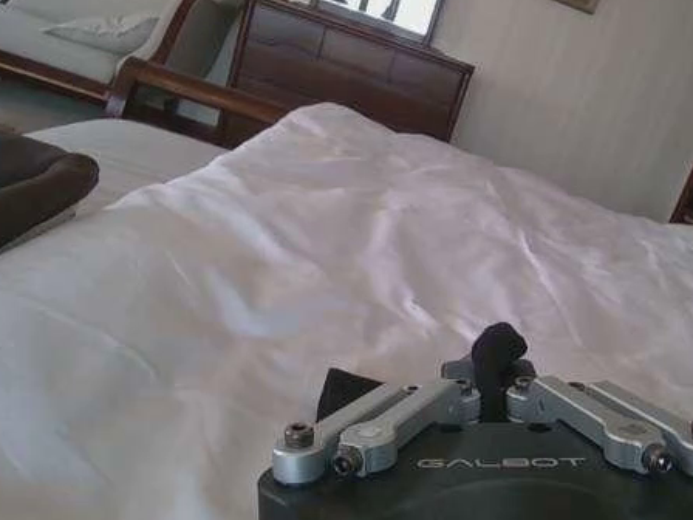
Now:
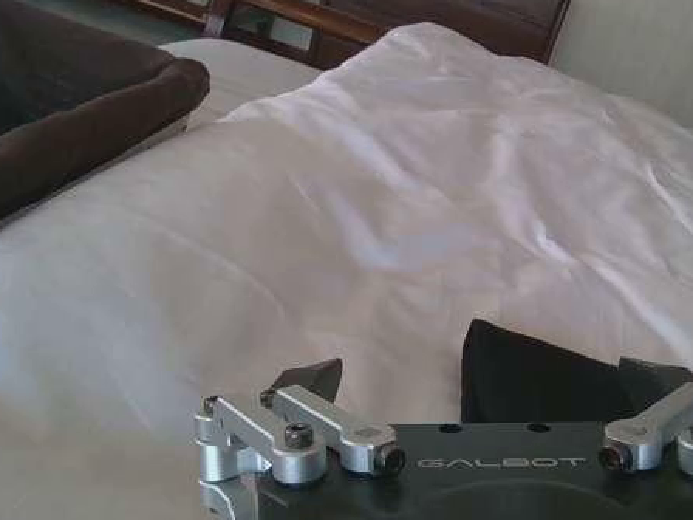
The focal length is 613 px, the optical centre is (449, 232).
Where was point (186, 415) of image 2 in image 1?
[58, 462]
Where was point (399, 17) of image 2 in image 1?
[306, 95]
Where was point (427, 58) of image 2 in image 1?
[323, 139]
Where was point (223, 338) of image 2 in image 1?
[95, 398]
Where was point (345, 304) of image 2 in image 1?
[213, 367]
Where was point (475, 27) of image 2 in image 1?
[381, 103]
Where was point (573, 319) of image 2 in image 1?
[425, 372]
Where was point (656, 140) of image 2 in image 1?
[537, 209]
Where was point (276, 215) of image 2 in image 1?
[153, 293]
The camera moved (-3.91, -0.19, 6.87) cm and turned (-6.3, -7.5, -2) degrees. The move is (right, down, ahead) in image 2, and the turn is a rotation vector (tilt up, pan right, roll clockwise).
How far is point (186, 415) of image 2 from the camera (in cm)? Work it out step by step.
Same point in image 1: (58, 462)
Lens distortion: small
Corrected for the turn = (58, 462) rotated by (6.3, 7.5, 2) degrees = (167, 364)
Disparity in y = 364 − 415 = -51 px
Pixels from centre = 364 − 232 = 132 px
Depth = (focal length × move down − pixels from centre × move ahead) ÷ disparity = (613 × (-0.19) − 132 × 6.87) ÷ (-51) = (-116.47 − 906.84) ÷ (-51) = -1023.31 ÷ (-51) = 20.1 cm
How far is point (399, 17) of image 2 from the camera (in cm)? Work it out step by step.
Same point in image 1: (306, 95)
Lens distortion: small
Corrected for the turn = (306, 95) rotated by (6.3, 7.5, 2) degrees = (392, 22)
Disparity in x = 392 − 399 = -7 px, too small to triangulate
Depth by eye ≈ 289.4 cm
